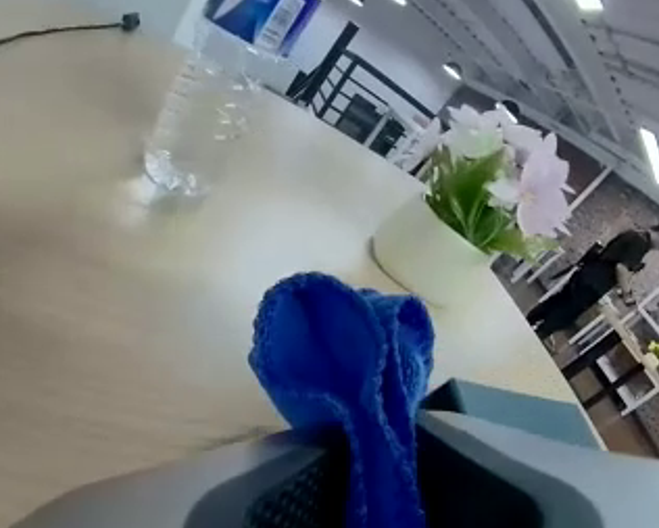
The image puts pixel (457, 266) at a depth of 0.29 m.
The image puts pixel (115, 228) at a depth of 0.17 m.
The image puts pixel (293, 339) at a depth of 0.10 m.
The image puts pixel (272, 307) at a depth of 0.10 m.
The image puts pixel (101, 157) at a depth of 0.20 m.
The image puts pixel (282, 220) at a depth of 0.28 m.
